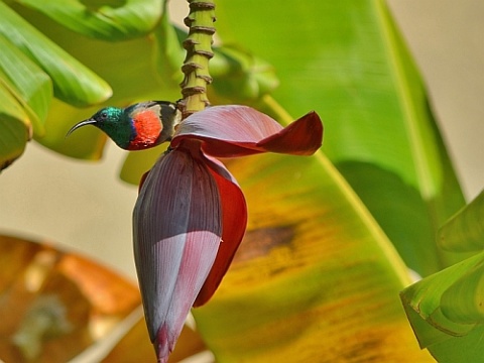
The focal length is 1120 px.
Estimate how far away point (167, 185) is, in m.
0.922
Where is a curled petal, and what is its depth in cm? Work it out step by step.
Location: (248, 132)
Opposite edges: (177, 128), (321, 136)
Size in the image = √((321 - 177)² + (136 - 128)²) = 144 px
True size ≈ 11.3 cm
Distance = focal length · true size / size in the image = 1120 · 11.3 / 144 = 87.9 cm
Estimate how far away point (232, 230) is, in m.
1.005
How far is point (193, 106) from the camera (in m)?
0.944
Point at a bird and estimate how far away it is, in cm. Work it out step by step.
Location: (136, 124)
Opposite edges: (68, 131), (180, 120)
Size in the image = √((180 - 68)² + (131 - 120)²) = 113 px
True size ≈ 9.6 cm
Distance = focal length · true size / size in the image = 1120 · 9.6 / 113 = 95.2 cm
